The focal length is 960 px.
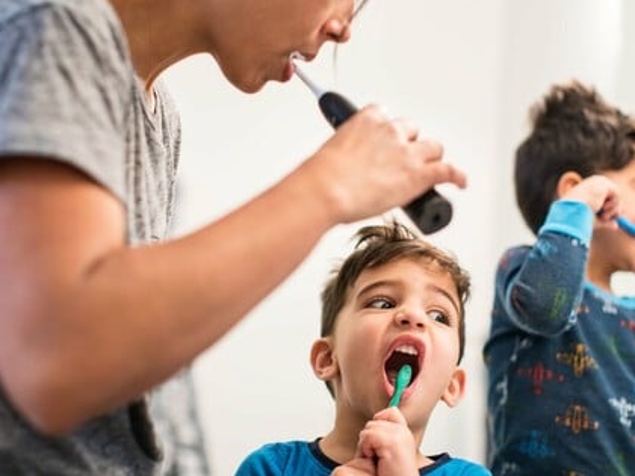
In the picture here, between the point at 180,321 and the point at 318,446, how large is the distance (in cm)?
56

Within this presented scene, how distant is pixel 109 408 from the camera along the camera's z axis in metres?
0.48

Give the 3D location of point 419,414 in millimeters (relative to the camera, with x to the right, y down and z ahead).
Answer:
(104, 180, 977)

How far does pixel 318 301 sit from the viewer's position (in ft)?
5.11

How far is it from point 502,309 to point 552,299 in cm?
15

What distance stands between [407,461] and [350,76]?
0.94m

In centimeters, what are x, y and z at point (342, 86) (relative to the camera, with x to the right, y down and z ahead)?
(4, -26, 165)

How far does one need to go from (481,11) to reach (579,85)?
306 mm

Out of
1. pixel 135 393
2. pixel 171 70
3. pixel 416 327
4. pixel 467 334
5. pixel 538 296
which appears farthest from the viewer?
pixel 467 334

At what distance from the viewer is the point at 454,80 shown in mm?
1774

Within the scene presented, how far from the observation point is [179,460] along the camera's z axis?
1335mm

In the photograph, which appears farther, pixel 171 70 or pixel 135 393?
pixel 171 70

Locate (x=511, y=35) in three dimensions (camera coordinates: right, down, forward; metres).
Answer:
(0.37, -0.39, 1.84)

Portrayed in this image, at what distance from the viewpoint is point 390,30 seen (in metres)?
1.70

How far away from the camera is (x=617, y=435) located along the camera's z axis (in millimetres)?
1264

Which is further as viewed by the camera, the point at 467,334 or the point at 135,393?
the point at 467,334

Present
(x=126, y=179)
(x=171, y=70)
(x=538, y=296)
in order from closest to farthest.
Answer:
(x=126, y=179)
(x=538, y=296)
(x=171, y=70)

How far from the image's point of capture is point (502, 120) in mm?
1816

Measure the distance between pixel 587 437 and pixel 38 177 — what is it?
3.18 feet

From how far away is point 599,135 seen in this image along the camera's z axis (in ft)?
4.87

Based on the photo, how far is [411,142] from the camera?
23.9 inches

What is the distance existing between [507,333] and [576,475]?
0.73ft

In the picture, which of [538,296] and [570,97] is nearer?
[538,296]
